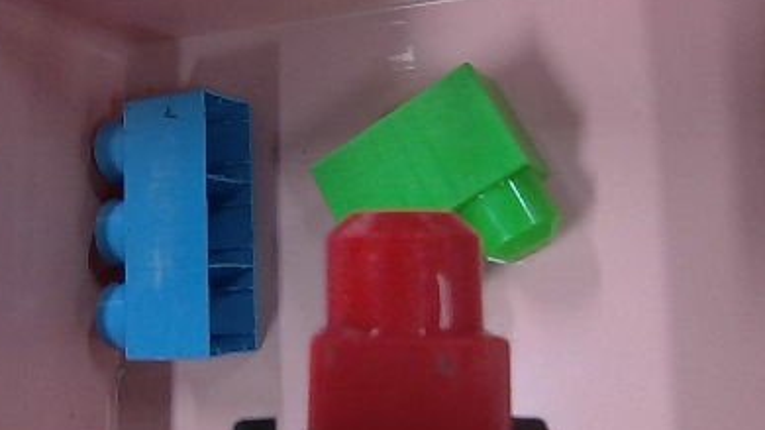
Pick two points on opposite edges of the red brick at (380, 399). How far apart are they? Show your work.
Real span ~ 3.2 cm
Edges: (308, 397), (511, 404)
Apparent span = sqrt((511 - 308)**2 + (404 - 397)**2) = 203 px
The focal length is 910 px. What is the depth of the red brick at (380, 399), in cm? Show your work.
Distance = focal length * real span / apparent span = 910 * 3.2 / 203 = 14.3 cm
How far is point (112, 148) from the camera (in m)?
0.349
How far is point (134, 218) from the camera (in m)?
0.333
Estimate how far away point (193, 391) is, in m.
0.356
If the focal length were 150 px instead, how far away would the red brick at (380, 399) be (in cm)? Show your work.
Distance = focal length * real span / apparent span = 150 * 3.2 / 203 = 2.4 cm
